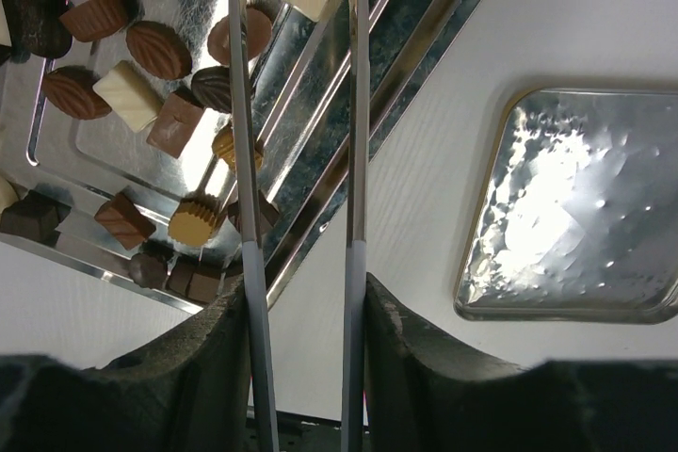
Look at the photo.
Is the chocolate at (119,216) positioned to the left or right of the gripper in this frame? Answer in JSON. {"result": "left"}
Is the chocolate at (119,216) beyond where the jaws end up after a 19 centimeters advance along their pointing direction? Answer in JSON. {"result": false}
